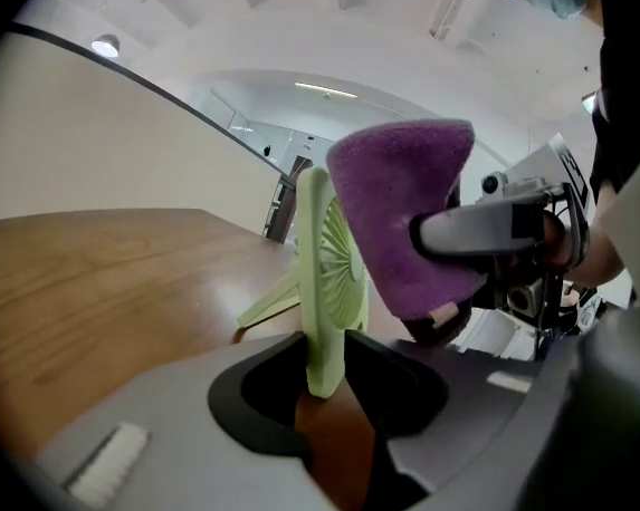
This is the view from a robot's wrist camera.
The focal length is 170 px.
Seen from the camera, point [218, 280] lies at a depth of 20 cm.
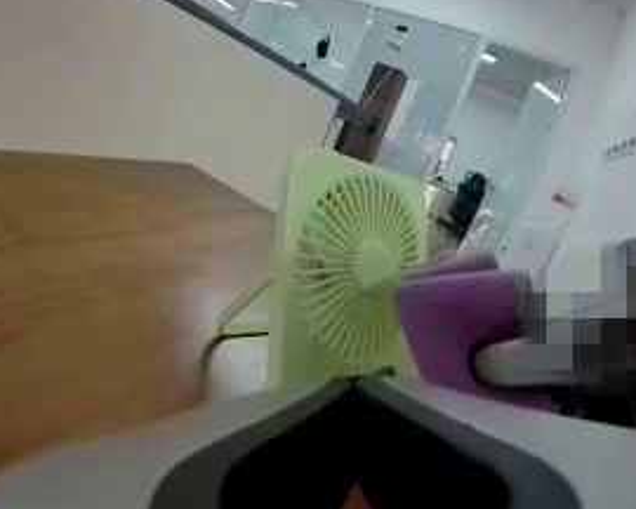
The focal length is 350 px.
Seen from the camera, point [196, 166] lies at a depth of 69 cm.
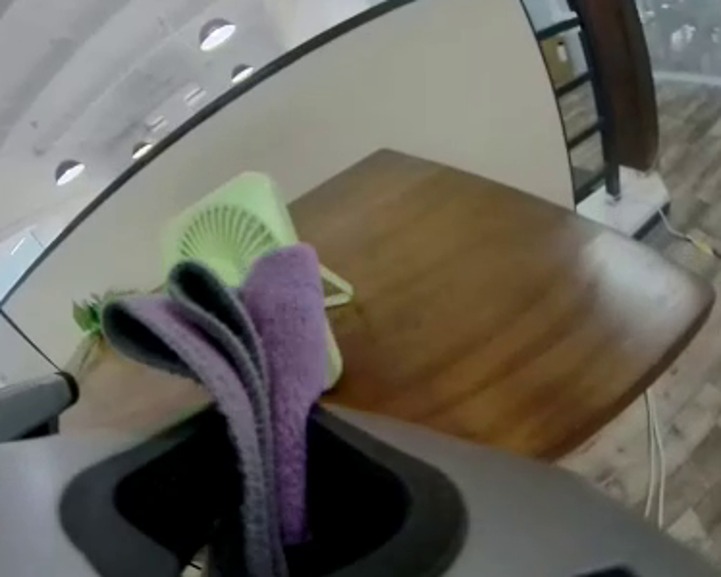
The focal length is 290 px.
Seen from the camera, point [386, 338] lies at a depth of 23 cm.
